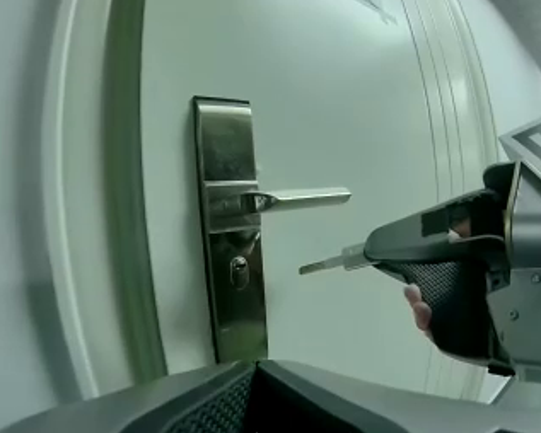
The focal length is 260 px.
Of the surface at (58, 297) and the surface at (412, 162), the shallower in depth is the surface at (58, 297).
When the surface at (82, 317) and the surface at (447, 149) are compared by camera distance, the farther is the surface at (447, 149).
From the camera's viewpoint, the farther of the surface at (304, 104) and the surface at (176, 198) is the surface at (304, 104).
The camera depth at the surface at (41, 377) is 0.211m.
